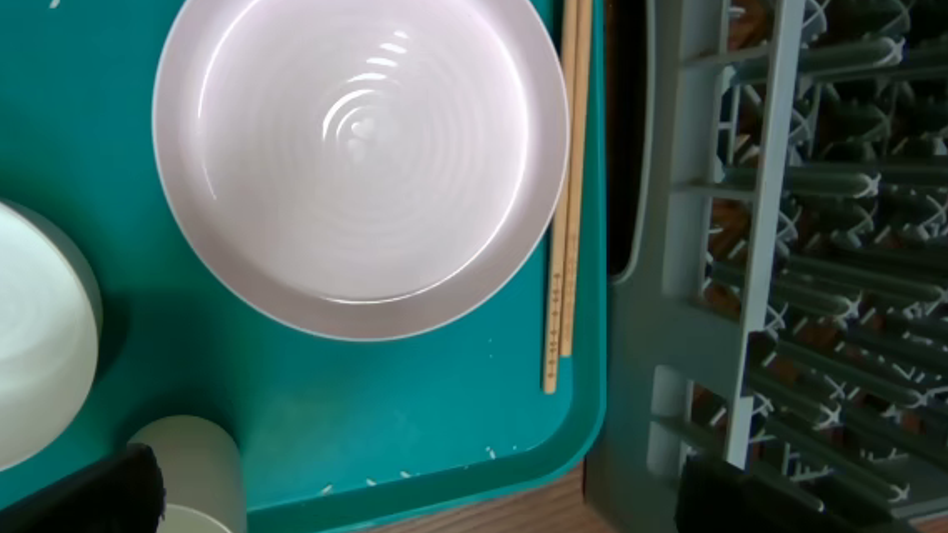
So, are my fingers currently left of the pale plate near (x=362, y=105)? no
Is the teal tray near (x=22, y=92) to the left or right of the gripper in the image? left
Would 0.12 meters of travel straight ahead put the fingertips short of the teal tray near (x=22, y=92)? yes
